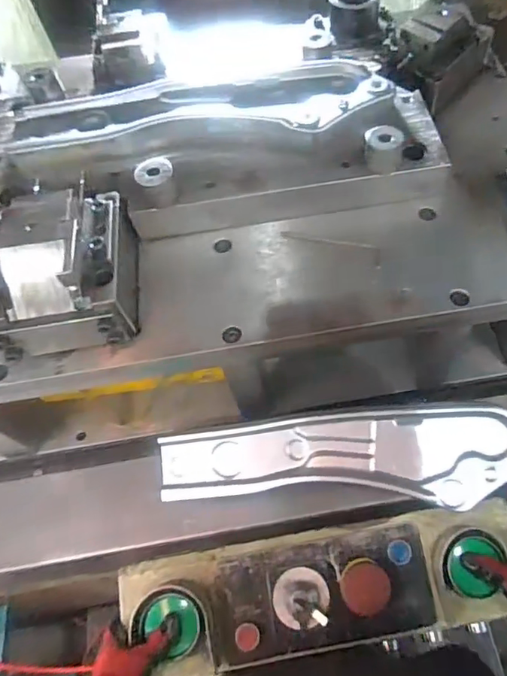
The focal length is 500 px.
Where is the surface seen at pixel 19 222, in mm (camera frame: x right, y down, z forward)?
(-216, -108, 496)

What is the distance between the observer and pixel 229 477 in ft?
1.980

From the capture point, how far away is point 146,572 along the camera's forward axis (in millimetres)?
663

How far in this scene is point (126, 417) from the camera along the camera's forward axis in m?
0.722

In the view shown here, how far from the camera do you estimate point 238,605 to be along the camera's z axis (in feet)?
2.087

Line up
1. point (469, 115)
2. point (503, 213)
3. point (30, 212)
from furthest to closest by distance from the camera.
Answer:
point (469, 115) > point (503, 213) > point (30, 212)

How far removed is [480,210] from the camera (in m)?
0.570

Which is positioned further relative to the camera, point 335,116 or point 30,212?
point 335,116

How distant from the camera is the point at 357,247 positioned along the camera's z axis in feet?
1.841

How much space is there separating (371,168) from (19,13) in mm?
1095

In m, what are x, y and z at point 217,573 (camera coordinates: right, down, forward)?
(-0.043, 0.296, 0.648)

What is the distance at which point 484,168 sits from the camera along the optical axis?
597 mm

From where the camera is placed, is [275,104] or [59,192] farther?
[275,104]

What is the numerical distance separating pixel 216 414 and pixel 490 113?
55.4 cm

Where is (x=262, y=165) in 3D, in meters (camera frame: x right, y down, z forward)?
(0.012, -0.198, 0.575)

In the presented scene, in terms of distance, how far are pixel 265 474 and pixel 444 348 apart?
274mm

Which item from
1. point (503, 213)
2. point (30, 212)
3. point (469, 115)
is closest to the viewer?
point (30, 212)

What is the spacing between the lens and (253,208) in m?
0.585

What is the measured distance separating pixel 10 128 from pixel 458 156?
556mm

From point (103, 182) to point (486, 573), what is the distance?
62.8 centimetres

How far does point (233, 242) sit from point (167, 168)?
10.8 cm

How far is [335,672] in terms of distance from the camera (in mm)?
644

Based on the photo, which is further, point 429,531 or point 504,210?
point 429,531
